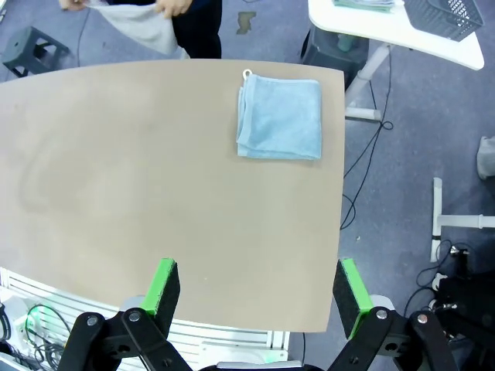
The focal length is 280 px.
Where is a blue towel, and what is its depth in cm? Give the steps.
Position in the image: (279, 127)
Endpoints: (238, 115), (320, 118)
Span in pixels = √((320 - 238)² + (118 - 115)²) = 82 px
Physical span ≈ 17.3 cm
Distance from the camera = focal length × physical span / span in pixels = 280 × 17.3 / 82 = 59.1 cm
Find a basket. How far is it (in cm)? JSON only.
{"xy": [452, 19], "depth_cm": 50.6}
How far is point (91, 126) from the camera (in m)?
0.607
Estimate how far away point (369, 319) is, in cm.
8.5
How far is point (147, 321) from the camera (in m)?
0.091
